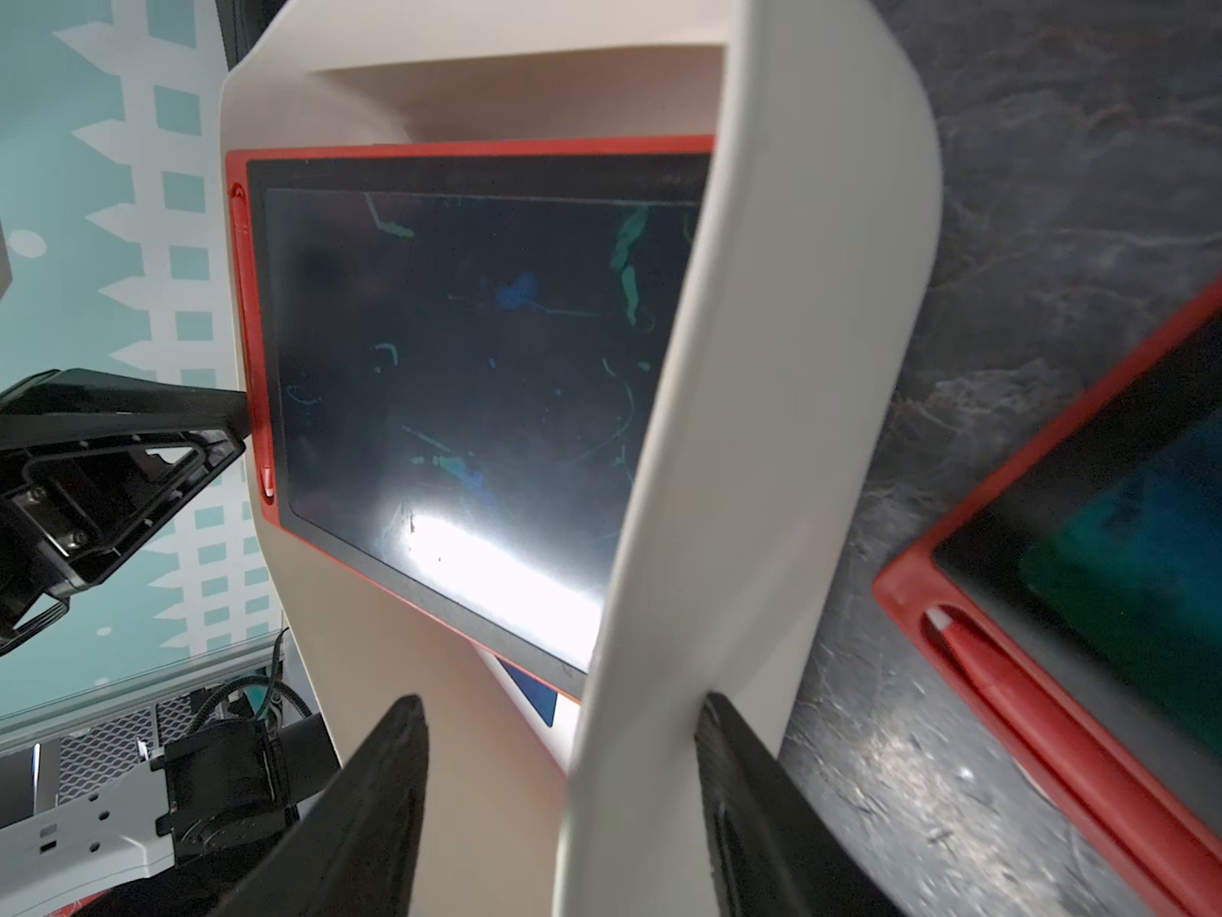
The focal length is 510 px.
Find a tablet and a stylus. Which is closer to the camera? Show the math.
Tablet: at (460, 281), depth: about 14.4 cm
Stylus: at (1167, 851), depth: about 8.5 cm
Depths: 8.5 < 14.4
Answer: stylus
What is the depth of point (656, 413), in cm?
6.4
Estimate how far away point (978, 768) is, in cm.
10.6
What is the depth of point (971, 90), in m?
0.10
